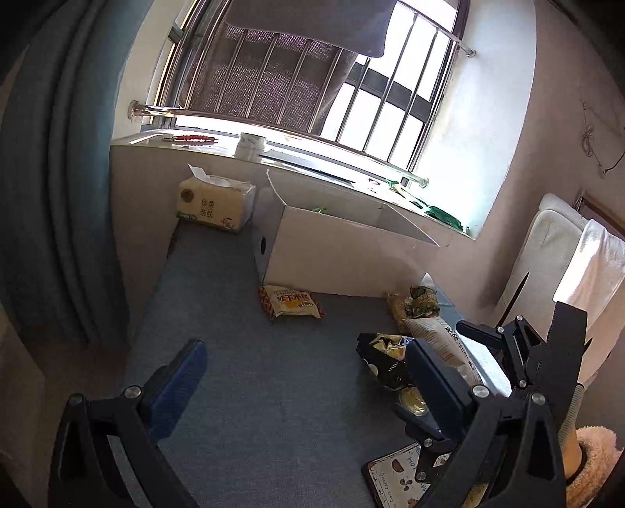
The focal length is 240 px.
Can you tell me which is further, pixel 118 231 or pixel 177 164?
pixel 118 231

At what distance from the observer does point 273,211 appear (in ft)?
1.035

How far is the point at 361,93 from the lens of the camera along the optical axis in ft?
2.568

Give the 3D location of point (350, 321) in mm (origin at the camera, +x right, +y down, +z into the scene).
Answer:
(59, 69, 328)

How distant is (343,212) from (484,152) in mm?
727

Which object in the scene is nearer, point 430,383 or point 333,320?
point 430,383

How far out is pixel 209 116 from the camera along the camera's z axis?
2.395 ft

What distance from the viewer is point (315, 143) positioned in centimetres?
88.0

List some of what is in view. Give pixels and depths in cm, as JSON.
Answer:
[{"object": "tissue pack", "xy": [215, 207], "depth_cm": 39.9}, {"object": "green packet", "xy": [422, 301], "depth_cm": 35.5}, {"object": "white cardboard box", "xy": [336, 254], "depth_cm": 32.6}, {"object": "small yellow packet", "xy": [291, 303], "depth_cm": 29.1}, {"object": "long white bag", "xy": [438, 336], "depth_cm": 28.3}, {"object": "grey-blue table", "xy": [254, 391], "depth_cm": 19.6}]

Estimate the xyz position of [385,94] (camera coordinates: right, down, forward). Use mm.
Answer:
(325, -741, 768)

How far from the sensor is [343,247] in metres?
0.322

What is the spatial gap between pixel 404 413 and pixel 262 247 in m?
0.283

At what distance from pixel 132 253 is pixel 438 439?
2.379ft

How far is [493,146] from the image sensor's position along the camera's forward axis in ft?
2.067

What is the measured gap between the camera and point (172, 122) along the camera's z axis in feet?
2.562

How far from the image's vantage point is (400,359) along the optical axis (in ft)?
0.673

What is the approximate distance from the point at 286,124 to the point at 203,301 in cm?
83.0

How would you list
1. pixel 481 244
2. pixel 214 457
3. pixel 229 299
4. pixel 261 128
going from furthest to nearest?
1. pixel 261 128
2. pixel 481 244
3. pixel 229 299
4. pixel 214 457
